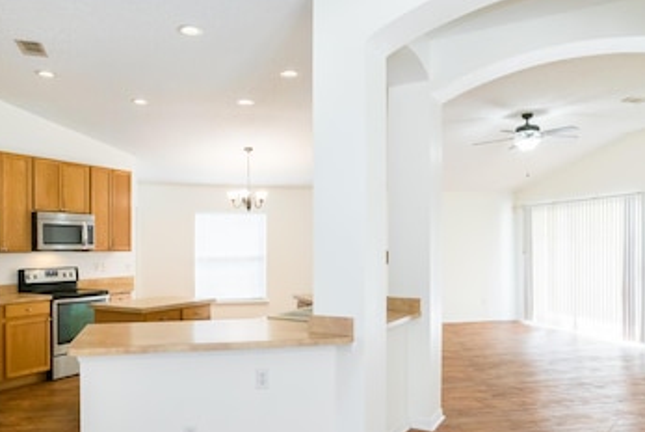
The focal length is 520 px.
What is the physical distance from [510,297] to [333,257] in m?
8.06

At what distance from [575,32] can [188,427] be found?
3.49 meters

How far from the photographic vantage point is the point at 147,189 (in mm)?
8383

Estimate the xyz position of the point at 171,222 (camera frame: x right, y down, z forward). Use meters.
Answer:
(-2.53, 0.11, 8.51)

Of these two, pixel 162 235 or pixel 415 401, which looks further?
pixel 162 235

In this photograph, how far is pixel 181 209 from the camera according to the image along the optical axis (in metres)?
8.60

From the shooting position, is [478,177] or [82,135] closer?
[82,135]

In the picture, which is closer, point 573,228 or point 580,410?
point 580,410

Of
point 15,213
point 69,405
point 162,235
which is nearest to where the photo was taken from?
point 69,405

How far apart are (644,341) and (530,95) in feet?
13.5

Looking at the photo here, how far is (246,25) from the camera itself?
11.4ft

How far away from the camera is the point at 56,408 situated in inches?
169

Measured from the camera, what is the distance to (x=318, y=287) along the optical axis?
2.98 m

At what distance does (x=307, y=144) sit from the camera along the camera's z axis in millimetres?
6981

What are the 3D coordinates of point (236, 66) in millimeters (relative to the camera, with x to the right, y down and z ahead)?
(-706, -1203, 4212)

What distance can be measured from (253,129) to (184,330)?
3.66 meters

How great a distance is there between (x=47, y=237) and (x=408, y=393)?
13.3 feet

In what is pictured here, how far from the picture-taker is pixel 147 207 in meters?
8.36

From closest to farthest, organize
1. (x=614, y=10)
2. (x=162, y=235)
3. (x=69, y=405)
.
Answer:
(x=614, y=10) < (x=69, y=405) < (x=162, y=235)

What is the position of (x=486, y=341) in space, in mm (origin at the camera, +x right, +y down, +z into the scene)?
(2369, 1854, 7839)

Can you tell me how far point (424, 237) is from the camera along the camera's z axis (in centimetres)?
406

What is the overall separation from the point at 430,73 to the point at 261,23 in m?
1.38

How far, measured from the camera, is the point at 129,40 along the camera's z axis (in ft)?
12.0
